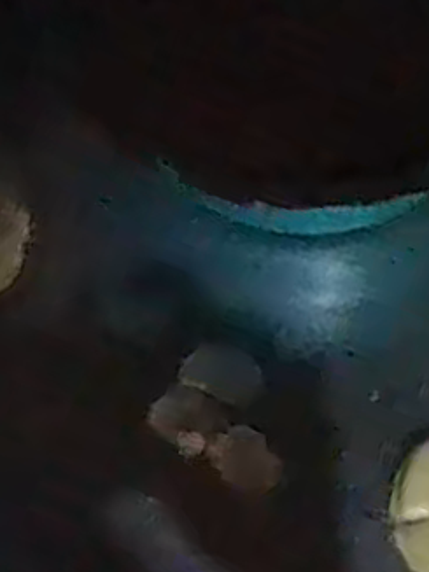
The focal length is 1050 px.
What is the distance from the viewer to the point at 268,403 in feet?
1.904

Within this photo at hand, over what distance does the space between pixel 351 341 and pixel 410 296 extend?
0.140 feet

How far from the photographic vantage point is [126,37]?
2.020 feet

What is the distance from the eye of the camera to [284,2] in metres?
0.609

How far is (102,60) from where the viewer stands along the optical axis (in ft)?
2.029

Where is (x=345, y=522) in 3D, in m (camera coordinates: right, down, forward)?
(0.072, 0.130, 0.574)

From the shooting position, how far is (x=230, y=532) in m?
0.571

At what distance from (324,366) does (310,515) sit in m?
0.082

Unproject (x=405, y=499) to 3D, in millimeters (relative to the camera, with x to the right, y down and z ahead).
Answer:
(101, 113, 550)

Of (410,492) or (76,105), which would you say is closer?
(410,492)

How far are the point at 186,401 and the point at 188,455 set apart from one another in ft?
0.096

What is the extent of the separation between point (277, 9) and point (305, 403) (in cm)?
22.9

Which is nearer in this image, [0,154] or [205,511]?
[205,511]

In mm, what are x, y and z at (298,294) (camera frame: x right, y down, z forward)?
(47, 5, 585)

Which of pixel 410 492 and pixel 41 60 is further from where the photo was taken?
pixel 41 60

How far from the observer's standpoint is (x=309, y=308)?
58.5cm

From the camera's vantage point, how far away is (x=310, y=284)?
0.586 m

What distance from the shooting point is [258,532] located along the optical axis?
1.876ft

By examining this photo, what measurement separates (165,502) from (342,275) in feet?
0.520

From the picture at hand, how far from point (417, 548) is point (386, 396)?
0.283ft

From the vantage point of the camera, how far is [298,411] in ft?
1.908
